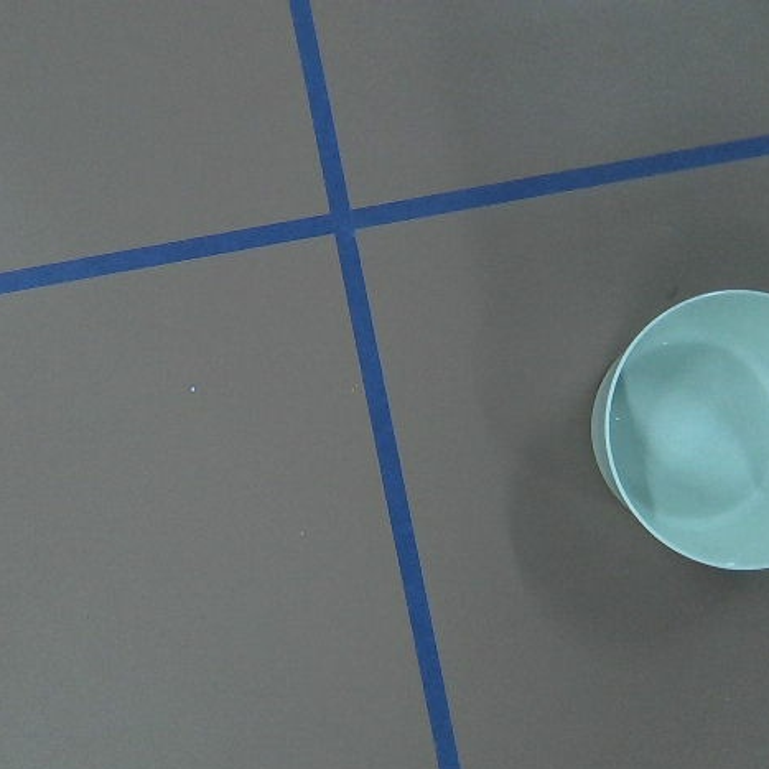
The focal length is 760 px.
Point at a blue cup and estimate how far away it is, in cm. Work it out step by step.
Location: (717, 410)
Opposite edges: (715, 292), (715, 565)
Apparent size = 565 - 292 = 273 px
Actual size ≈ 12.6 cm
Distance from the camera = focal length × actual size / apparent size = 760 × 12.6 / 273 = 35.1 cm
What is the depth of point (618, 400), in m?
0.378
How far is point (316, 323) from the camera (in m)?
0.376
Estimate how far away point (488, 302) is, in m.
0.379
